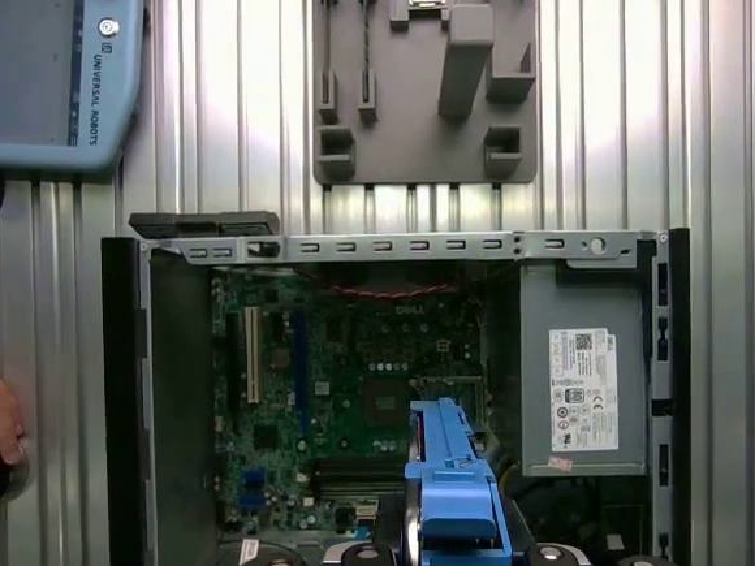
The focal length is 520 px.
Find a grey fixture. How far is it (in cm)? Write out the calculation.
Pixel: (427, 91)
Edges: (314, 93), (538, 93)
Span in pixels = 538 - 314 = 224 px
True span ≈ 20.7 cm
Depth = focal length × true span / span in pixels = 520 × 20.7 / 224 = 48.1 cm
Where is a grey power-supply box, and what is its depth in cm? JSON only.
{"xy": [583, 392], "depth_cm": 32.7}
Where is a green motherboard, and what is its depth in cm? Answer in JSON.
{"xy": [363, 377], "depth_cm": 46.8}
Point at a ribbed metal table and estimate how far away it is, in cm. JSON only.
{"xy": [753, 130], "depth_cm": 48.5}
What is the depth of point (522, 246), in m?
0.31
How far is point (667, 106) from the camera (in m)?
0.48
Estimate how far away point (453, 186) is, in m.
0.49
